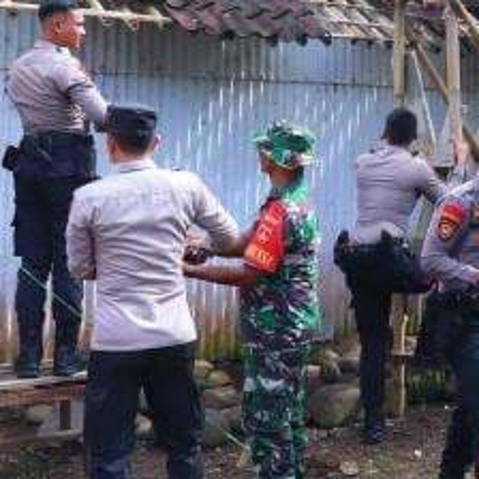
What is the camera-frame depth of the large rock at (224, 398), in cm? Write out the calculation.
Edge pixels: (202, 401), (241, 396)
Actual size across the line of sight: about 27.8 cm
Size in pixels = sqrt((241 - 202)^2 + (401 - 396)^2) = 39 px
Focal length: about 1110 px
Distance from the camera = focal length * actual size / size in pixels = 1110 * 27.8 / 39 = 791.2 cm
